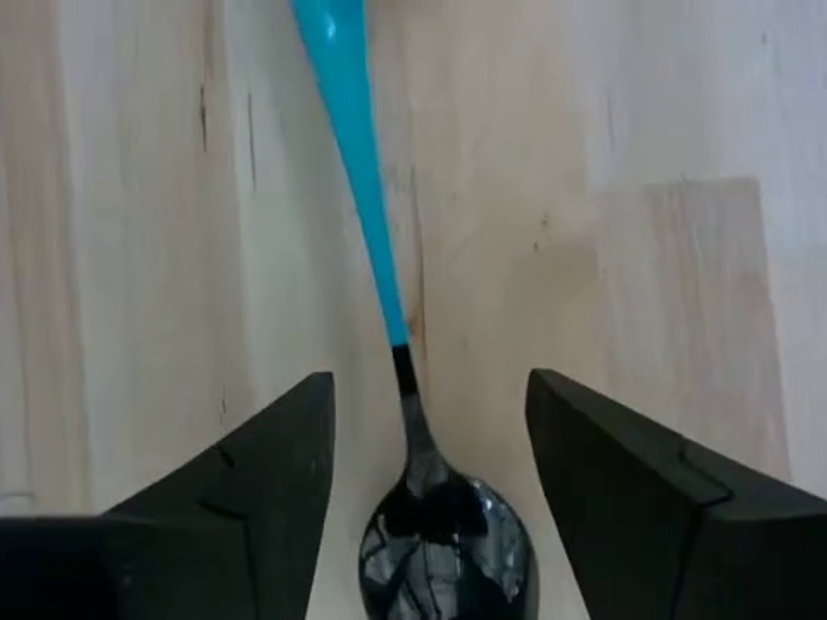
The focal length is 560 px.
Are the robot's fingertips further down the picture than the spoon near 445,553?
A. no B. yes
A.
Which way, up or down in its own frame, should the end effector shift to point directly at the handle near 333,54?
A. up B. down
A.
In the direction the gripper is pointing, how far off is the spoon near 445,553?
0.3 in
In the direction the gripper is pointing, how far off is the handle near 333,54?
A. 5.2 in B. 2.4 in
B.
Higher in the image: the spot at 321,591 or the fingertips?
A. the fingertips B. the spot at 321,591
A.
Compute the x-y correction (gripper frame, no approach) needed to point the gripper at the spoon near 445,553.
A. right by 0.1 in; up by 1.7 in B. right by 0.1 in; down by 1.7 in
B.
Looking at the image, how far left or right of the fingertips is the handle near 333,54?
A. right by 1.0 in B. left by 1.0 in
B.
